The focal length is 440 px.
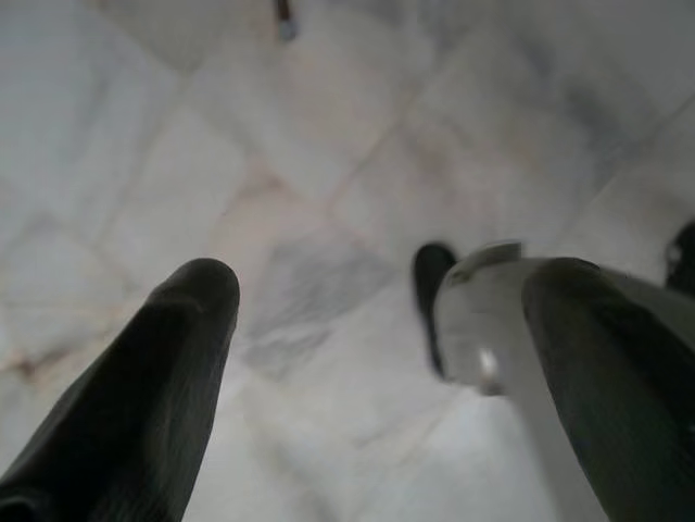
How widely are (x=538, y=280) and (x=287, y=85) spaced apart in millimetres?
569

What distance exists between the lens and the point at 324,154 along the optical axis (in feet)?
1.98

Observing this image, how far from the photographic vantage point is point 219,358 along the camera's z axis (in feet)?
0.28

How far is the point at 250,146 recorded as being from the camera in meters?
0.61

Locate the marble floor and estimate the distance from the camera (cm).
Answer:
(326, 141), 60.0 cm

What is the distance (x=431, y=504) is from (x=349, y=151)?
50.5 cm

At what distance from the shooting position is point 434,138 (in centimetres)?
59.1

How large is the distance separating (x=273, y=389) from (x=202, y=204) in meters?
0.28

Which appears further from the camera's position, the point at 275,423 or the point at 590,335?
the point at 275,423

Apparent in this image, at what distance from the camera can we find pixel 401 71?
0.58 m

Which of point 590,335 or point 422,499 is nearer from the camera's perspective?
point 590,335

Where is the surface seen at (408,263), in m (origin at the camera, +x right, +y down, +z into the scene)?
(0.078, 0.003, 0.606)

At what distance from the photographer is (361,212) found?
605 mm

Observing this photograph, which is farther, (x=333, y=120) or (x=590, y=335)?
(x=333, y=120)

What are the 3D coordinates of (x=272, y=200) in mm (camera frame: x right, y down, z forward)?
(-110, -83, 612)

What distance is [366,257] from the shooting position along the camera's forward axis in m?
0.61

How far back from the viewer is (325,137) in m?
0.60
